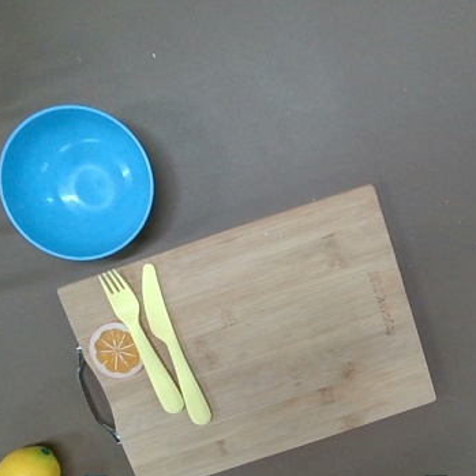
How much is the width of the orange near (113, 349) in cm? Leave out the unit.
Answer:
4.5
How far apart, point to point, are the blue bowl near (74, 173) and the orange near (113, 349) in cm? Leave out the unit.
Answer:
17.5
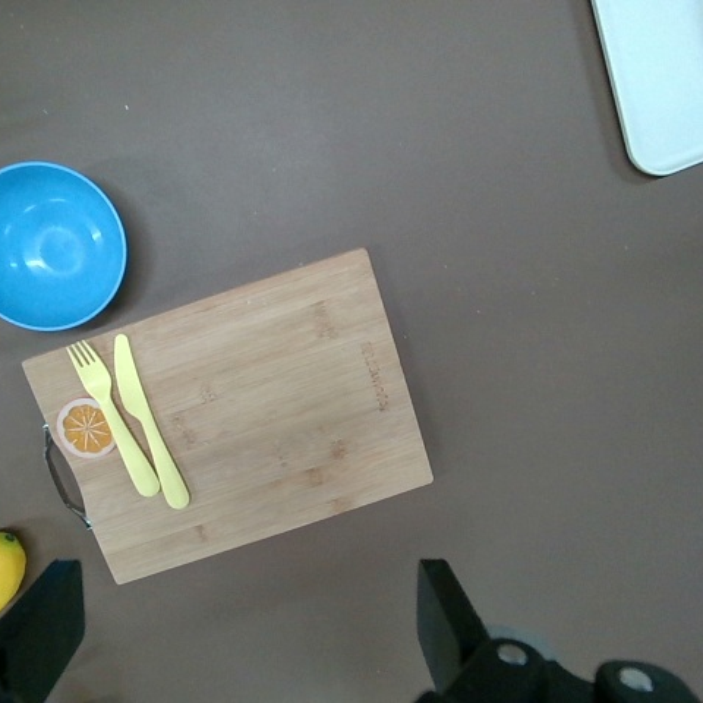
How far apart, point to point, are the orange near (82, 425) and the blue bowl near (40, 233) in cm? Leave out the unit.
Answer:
17.5
